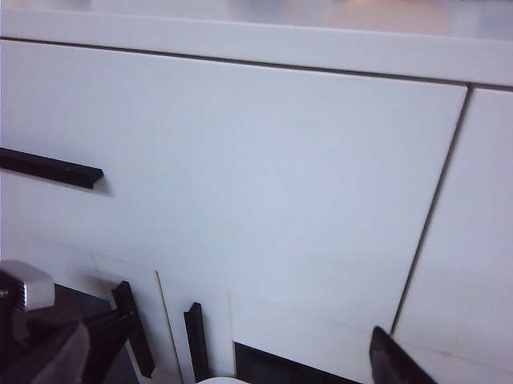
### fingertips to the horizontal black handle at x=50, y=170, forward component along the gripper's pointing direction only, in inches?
6.8 inches from the fingertips.

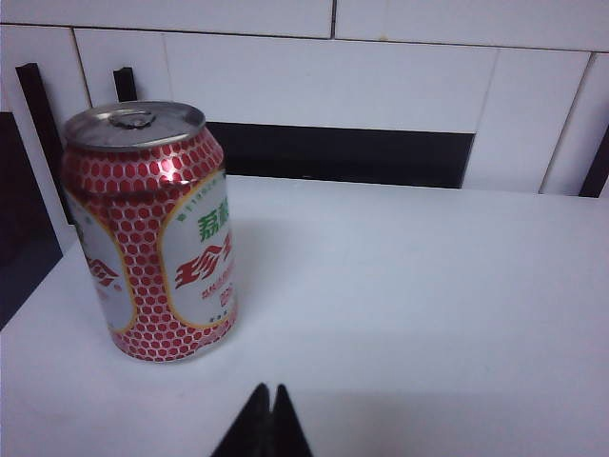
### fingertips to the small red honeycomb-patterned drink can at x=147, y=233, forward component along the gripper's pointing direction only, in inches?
3.1 inches from the fingertips.

